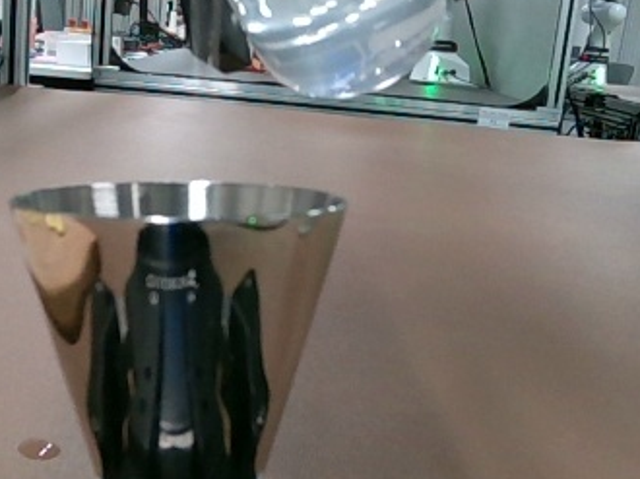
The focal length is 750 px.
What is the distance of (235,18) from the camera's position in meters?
0.198

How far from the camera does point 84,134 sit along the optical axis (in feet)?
2.777

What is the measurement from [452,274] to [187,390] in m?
0.396

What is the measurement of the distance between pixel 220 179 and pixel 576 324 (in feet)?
1.186

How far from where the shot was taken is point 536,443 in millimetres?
292

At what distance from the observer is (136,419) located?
103 mm

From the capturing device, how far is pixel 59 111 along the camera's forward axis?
1.007 m

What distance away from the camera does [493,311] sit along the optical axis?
0.426m

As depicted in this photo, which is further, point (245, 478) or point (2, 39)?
point (2, 39)

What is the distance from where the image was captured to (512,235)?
1.971ft

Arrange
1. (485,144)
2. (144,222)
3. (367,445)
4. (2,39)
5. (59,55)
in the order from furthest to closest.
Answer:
(59,55) → (2,39) → (485,144) → (367,445) → (144,222)

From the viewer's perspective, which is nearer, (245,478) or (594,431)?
(245,478)

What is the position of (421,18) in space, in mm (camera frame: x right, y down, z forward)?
(26, -58, 196)

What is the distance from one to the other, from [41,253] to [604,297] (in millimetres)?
426

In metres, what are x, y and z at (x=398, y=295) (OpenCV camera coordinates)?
(0.043, 0.031, 0.436)

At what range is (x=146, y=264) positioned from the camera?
0.097m

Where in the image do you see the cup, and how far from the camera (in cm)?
(177, 287), 9.8 cm
